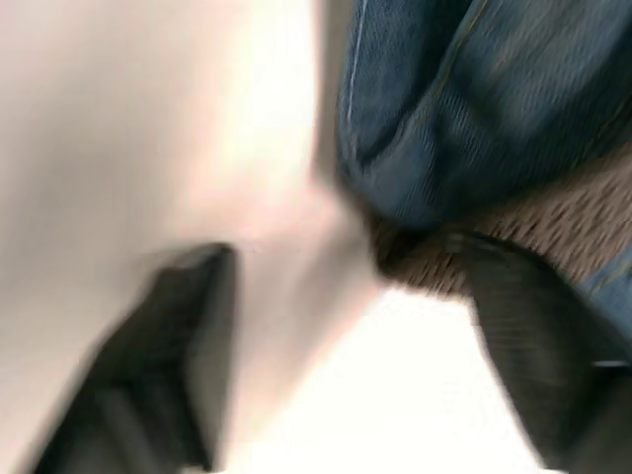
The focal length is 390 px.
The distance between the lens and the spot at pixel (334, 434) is 10.8 cm.
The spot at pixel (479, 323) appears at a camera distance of 8.8 cm.
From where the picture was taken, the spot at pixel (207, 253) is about 9.3 cm away.
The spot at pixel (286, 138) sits 10.1 cm from the camera.
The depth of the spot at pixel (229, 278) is 9.2 cm.
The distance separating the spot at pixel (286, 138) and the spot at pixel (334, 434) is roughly 8.2 cm.
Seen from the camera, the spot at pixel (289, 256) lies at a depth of 10.3 cm.
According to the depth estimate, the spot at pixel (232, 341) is 9.6 cm from the camera.
